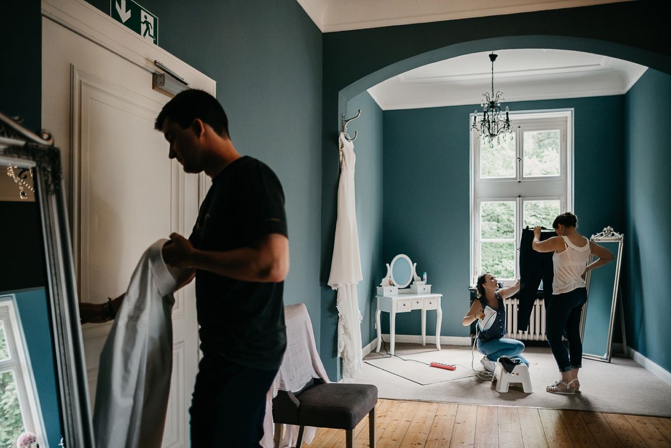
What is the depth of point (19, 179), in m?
1.299
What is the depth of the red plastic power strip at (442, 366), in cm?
558.2
